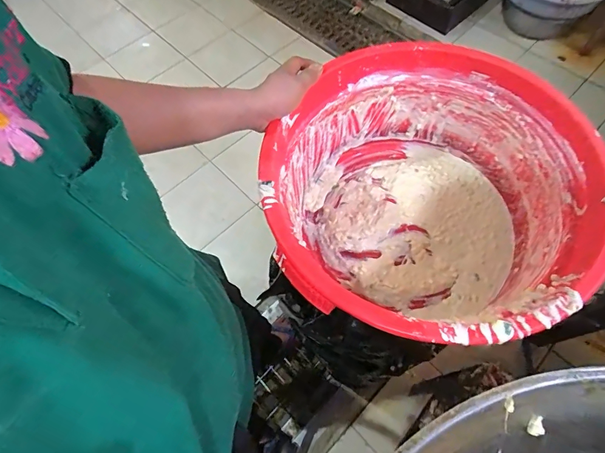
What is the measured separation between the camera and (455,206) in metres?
0.624

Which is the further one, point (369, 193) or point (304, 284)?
point (369, 193)

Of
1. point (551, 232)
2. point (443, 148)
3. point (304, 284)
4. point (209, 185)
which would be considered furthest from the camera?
point (209, 185)

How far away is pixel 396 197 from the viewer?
648 millimetres

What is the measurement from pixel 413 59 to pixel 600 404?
51.7 cm

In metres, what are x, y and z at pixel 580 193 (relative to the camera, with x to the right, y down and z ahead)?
(0.366, -0.044, 0.462)

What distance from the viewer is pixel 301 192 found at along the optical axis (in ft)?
2.002

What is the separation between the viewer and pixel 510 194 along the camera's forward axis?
0.602 metres

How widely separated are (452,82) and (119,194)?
1.774 feet

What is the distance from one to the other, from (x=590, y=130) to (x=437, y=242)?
0.260 metres

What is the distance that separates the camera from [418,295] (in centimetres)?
58.1

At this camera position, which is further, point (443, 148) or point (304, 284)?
point (443, 148)

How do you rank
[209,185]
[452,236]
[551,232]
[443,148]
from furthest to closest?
[209,185], [443,148], [452,236], [551,232]

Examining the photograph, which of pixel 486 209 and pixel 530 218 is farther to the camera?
pixel 486 209

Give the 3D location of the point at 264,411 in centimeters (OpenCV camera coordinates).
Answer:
(-11.8, 58.6, 118.1)

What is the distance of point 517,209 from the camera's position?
0.589 metres

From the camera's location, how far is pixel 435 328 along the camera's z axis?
0.362 metres

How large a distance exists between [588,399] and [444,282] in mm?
220

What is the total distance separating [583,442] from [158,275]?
521 mm

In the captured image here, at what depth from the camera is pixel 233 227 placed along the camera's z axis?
152.5cm

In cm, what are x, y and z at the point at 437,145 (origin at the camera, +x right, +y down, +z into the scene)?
(26.0, -15.7, 67.9)

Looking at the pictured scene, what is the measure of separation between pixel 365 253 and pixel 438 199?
16.4 cm

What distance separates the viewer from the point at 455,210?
61.9 cm
